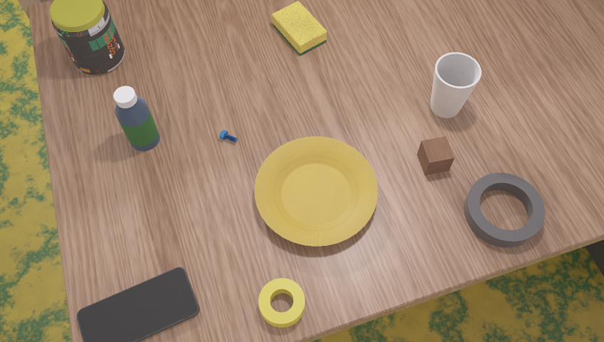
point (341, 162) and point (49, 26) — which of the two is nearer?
point (341, 162)

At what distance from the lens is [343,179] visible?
0.854 metres

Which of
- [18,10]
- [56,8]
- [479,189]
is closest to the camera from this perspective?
[479,189]

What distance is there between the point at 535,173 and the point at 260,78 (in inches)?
18.56

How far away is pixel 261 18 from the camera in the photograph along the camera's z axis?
1.022 m

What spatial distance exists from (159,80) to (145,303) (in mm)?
391

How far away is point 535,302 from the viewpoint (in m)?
1.453

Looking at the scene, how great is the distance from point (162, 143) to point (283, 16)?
312 mm

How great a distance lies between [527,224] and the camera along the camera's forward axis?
2.601 ft

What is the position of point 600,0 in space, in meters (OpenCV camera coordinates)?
(0.555, -0.317, 1.037)

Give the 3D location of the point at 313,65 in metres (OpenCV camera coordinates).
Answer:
(0.019, -0.182, 0.967)

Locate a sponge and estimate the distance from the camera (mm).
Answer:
(299, 28), 971 mm

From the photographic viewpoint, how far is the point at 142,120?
824mm

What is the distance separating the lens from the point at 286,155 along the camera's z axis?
86.3 centimetres

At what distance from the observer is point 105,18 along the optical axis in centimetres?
88.9

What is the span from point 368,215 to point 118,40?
1.692 feet

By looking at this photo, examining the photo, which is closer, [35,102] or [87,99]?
[87,99]

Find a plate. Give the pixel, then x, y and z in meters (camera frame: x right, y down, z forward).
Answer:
(315, 191), at (0.021, 0.031, 0.844)

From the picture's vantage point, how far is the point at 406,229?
0.816 metres
